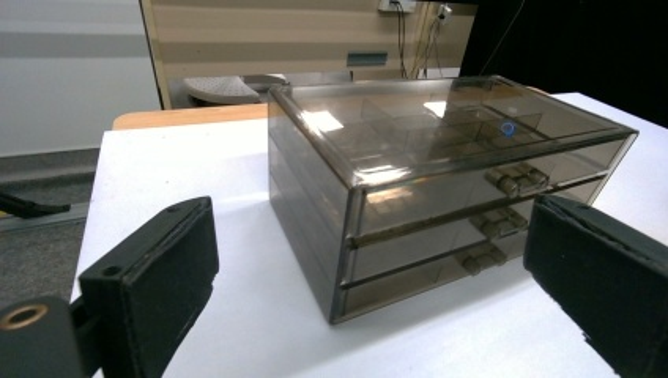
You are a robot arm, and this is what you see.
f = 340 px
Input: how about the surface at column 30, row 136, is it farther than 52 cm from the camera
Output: Yep.
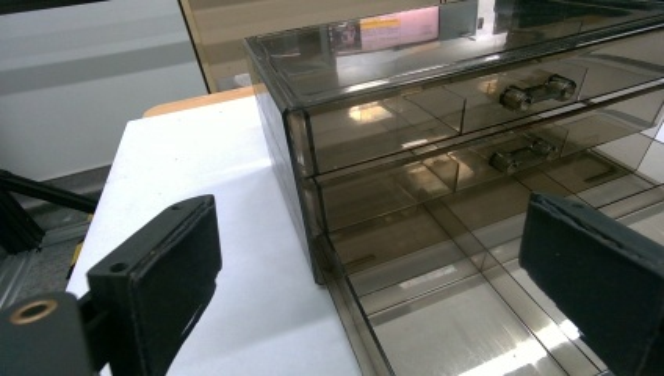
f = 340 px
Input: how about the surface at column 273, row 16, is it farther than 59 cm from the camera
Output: Yep.
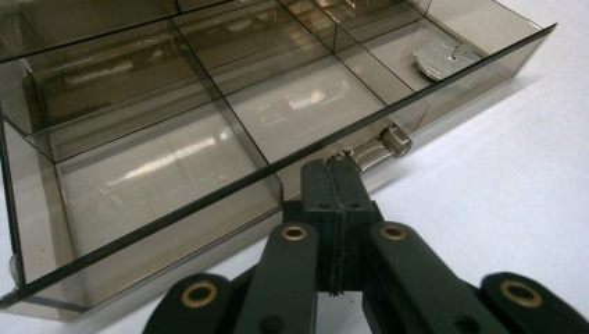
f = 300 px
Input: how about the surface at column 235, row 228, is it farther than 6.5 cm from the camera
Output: Yep.
